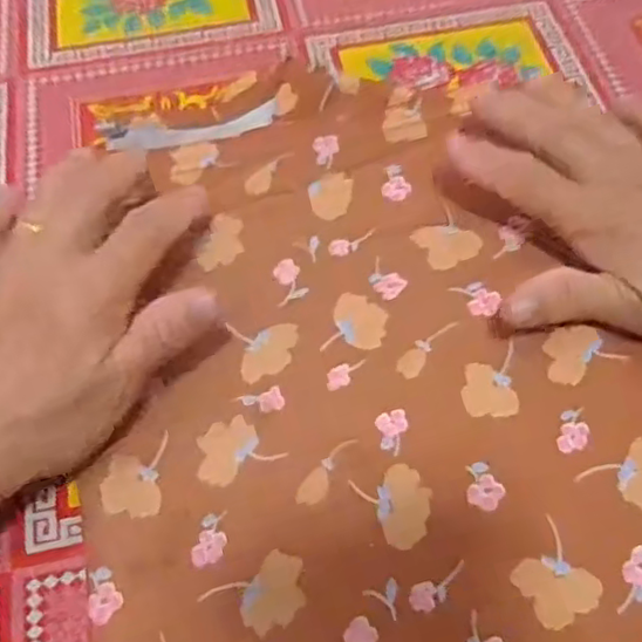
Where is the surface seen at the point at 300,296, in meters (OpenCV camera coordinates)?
(-0.008, -0.009, 0.325)

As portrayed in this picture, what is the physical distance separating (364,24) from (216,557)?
335 millimetres

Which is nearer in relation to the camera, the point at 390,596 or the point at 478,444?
the point at 390,596

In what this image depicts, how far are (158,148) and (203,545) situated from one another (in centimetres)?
21.6

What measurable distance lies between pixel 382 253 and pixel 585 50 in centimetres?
19.0

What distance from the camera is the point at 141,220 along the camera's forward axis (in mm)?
300

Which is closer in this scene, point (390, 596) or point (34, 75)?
point (390, 596)

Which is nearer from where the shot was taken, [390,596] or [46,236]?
[390,596]

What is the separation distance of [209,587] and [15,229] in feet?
0.534

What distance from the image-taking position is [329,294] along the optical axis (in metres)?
0.325

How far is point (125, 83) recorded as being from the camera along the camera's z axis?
437mm

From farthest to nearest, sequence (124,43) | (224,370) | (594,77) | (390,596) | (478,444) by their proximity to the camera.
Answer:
(124,43) → (594,77) → (224,370) → (478,444) → (390,596)

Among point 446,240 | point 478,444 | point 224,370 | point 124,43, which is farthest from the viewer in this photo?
point 124,43

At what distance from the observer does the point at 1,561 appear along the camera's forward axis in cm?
27.3

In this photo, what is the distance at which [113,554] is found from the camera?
257mm

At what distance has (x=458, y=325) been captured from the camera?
12.07 inches

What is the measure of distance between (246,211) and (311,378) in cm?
9.8

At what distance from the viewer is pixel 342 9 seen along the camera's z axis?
46.2 cm

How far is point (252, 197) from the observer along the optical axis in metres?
0.359

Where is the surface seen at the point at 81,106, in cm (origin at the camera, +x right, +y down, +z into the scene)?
(-13.1, -11.5, 42.7)

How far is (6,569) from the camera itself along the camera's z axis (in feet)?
0.887

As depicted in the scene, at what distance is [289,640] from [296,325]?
138mm

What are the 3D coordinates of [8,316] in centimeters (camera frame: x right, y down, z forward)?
(-11.4, 0.1, 27.1)
